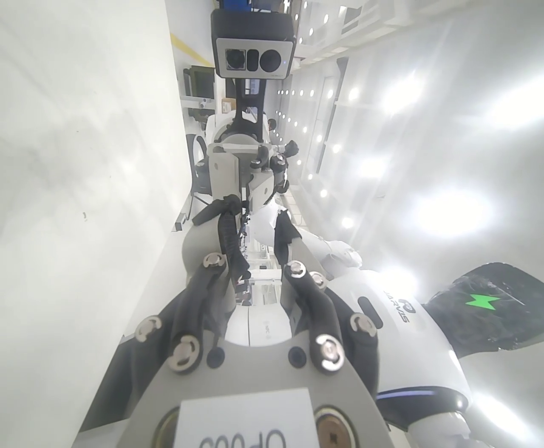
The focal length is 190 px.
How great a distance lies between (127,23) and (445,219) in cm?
466.2

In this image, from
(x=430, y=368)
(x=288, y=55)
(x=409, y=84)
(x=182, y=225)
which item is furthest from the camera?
(x=409, y=84)

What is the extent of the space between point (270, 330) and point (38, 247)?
15.55 inches

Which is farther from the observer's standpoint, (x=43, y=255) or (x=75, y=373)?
(x=75, y=373)

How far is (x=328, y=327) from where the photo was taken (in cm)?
6.6

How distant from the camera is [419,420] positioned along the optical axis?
13.28 inches

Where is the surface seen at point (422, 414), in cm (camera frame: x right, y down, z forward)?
(28.4, 33.9, 33.4)

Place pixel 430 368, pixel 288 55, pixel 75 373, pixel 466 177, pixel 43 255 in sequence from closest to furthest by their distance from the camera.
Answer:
1. pixel 288 55
2. pixel 43 255
3. pixel 75 373
4. pixel 430 368
5. pixel 466 177

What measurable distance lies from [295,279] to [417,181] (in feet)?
15.84

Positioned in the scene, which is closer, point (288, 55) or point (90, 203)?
point (288, 55)

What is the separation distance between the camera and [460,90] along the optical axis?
3101 millimetres

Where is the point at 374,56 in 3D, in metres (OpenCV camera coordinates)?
(2.568, -3.779, 4.304)

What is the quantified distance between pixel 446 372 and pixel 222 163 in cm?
52.6

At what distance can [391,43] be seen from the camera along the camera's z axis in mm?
3967

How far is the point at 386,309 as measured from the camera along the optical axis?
39.7 centimetres

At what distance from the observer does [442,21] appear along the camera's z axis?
3.24 m

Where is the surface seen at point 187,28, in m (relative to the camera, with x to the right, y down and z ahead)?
(-1.004, -2.640, 2.566)

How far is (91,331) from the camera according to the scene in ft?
0.84

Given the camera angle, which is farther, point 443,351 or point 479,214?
point 479,214

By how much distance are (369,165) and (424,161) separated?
112.1 cm

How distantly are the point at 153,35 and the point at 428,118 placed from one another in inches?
188.14

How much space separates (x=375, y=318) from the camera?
397 millimetres

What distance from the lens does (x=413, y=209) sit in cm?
381.9
